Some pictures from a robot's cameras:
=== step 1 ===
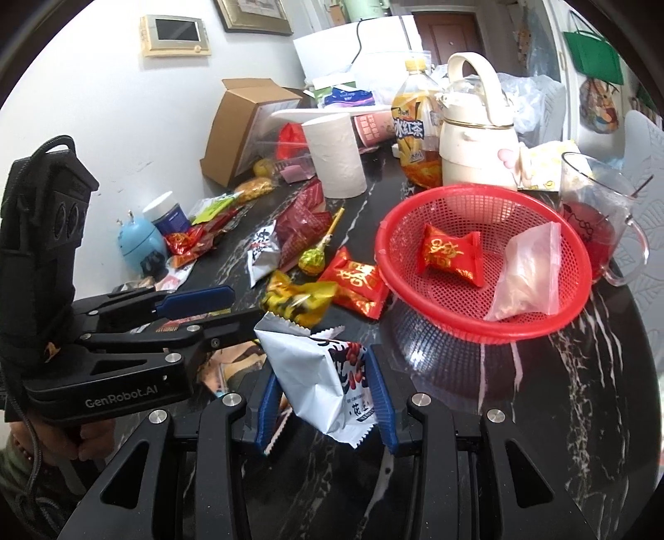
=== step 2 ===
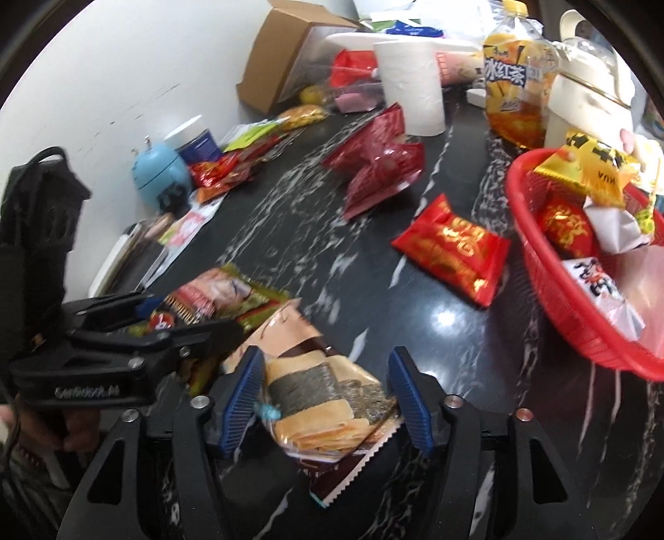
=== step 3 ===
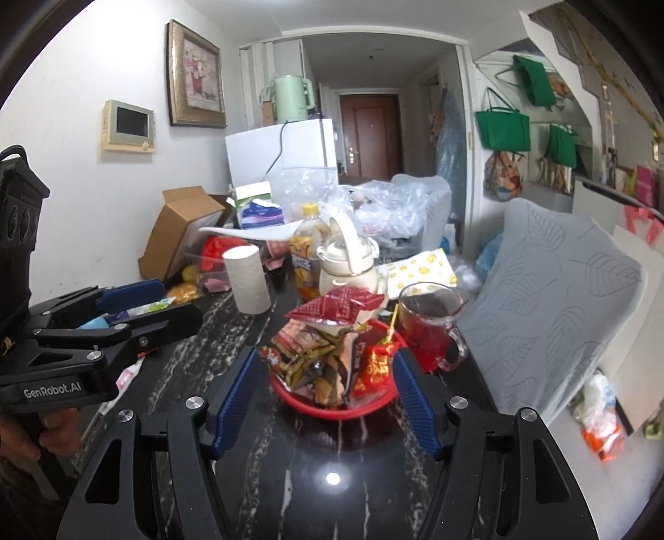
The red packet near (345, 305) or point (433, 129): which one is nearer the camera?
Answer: The red packet near (345, 305)
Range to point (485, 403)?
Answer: 27.2 centimetres
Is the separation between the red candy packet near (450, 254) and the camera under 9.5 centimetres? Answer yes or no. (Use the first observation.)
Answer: No
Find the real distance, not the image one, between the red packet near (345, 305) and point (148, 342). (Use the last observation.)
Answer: 20.2 centimetres
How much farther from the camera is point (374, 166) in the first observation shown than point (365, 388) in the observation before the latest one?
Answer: 35.8 centimetres
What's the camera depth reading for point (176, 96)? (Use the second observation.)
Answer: 31.2 centimetres
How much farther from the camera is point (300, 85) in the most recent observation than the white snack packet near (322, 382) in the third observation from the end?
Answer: 82.0 centimetres
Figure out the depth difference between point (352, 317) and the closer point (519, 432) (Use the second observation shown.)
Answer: 10.7 centimetres
